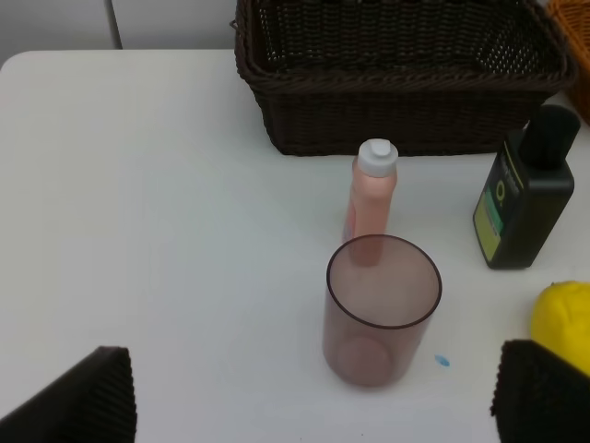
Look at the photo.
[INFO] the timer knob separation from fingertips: not found
[INFO] the pink bottle at x=371, y=198 left-right relation to gripper: right
